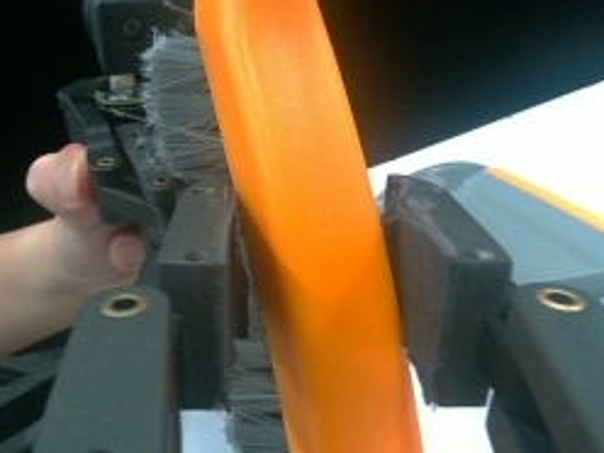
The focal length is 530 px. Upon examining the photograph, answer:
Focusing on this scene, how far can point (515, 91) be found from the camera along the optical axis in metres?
1.211

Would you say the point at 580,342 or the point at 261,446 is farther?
the point at 261,446

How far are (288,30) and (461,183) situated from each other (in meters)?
0.371

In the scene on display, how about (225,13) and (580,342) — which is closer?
(580,342)

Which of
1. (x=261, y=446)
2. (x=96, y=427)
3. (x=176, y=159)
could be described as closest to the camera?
(x=96, y=427)

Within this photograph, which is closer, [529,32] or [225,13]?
[225,13]

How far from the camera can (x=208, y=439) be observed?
28.8 centimetres

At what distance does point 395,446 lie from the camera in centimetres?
9.0

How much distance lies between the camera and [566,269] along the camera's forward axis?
0.327 meters

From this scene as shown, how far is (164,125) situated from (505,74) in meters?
1.183

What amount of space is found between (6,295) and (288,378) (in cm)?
25.2

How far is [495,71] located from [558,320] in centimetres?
122.1

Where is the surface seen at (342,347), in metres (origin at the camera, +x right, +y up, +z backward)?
(0.006, -0.020, -0.088)

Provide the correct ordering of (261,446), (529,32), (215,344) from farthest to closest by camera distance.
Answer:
(529,32), (261,446), (215,344)

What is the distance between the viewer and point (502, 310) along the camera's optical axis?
7.6 cm

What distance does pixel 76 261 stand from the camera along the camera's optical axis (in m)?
0.256

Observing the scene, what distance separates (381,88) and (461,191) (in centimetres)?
69.7

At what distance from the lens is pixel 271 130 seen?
0.086 m

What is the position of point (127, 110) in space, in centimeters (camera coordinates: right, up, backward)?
(-6.2, 4.1, -18.6)

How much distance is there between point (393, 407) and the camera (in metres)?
0.090

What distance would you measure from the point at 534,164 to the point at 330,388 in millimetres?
414

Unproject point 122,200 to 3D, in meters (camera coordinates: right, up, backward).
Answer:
(-0.054, 0.008, -0.155)

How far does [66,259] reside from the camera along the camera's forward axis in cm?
25.8
